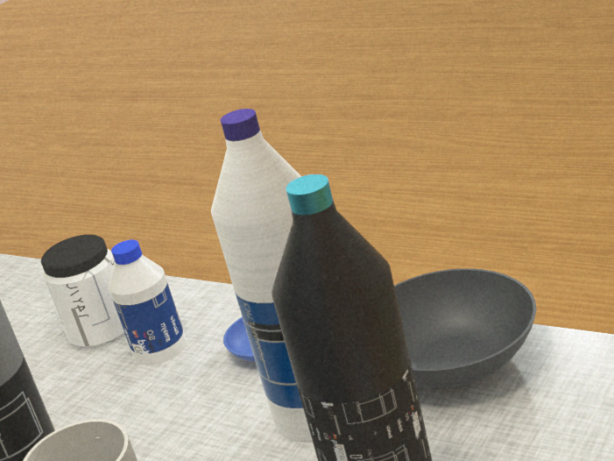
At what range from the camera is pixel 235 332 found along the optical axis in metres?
1.154

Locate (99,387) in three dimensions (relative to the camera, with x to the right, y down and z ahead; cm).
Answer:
(-22.3, 16.9, 114.8)

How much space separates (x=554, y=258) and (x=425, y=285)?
145.8 cm

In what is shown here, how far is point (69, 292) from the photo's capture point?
3.889 ft

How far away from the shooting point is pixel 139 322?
1.139 meters

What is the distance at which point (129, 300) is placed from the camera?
112.6 cm

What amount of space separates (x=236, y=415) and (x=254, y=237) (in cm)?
24.1

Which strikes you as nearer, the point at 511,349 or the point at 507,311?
the point at 511,349

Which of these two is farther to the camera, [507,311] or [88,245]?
[88,245]

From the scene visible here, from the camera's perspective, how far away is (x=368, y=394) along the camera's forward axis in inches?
30.11

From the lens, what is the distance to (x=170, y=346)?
116.1 centimetres

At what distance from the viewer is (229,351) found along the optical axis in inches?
43.91

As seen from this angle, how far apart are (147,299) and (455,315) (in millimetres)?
324

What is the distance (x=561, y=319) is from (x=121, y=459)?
1.574 metres

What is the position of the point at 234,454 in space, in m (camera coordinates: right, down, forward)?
(-0.068, 0.209, 0.995)

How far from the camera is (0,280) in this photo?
4.715 ft

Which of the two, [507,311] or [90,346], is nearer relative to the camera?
[507,311]
